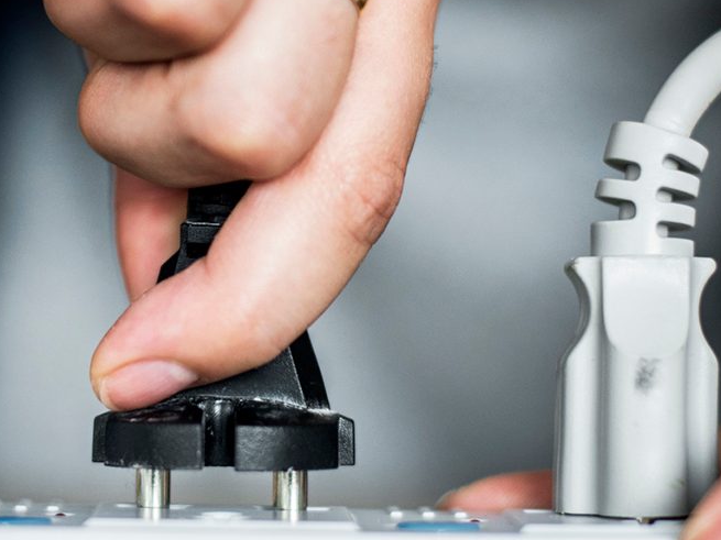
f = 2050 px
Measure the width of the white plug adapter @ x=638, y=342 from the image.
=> 2 centimetres
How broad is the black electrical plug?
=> 3 centimetres
